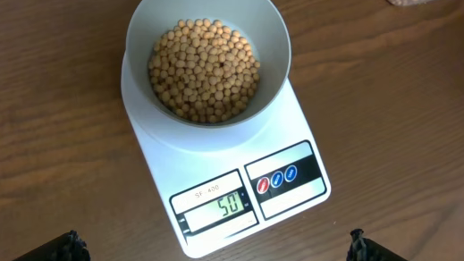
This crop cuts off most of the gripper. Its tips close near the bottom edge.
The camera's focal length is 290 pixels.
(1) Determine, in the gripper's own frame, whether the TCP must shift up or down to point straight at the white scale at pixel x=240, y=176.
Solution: Down.
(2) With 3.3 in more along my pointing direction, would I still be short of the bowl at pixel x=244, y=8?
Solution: Yes.
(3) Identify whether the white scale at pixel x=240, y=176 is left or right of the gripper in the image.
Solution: Right.
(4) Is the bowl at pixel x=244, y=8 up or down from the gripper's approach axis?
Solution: Up.
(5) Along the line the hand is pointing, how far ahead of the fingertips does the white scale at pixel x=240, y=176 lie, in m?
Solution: Approximately 0.157 m.
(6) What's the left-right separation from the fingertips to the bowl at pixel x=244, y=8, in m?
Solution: Right: 0.020 m.
